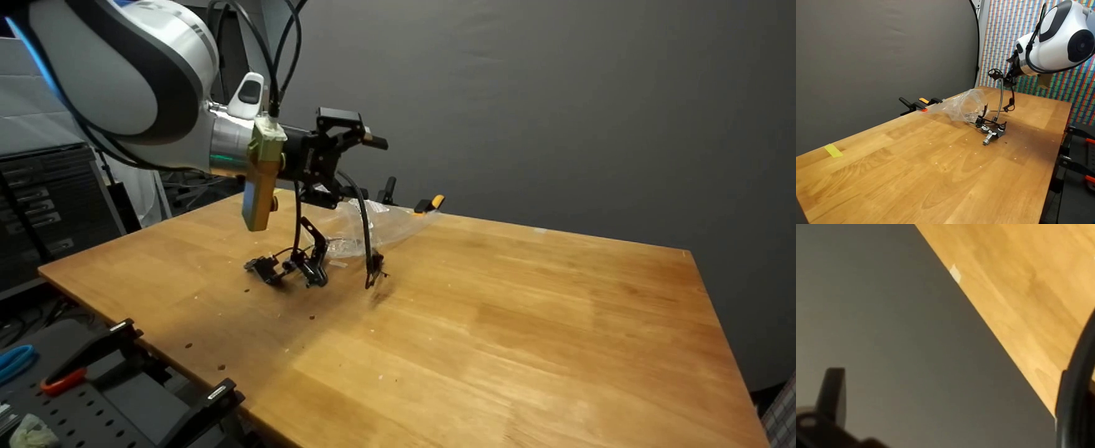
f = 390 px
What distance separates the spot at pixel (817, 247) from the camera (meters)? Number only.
0.829

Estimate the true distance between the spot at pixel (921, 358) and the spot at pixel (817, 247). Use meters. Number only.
0.344

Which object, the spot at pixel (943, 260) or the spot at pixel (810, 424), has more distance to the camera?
spot at pixel (943, 260)

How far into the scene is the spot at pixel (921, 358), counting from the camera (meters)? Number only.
0.742

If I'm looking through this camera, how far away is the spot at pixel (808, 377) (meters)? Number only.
0.723

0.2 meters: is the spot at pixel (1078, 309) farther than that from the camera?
yes

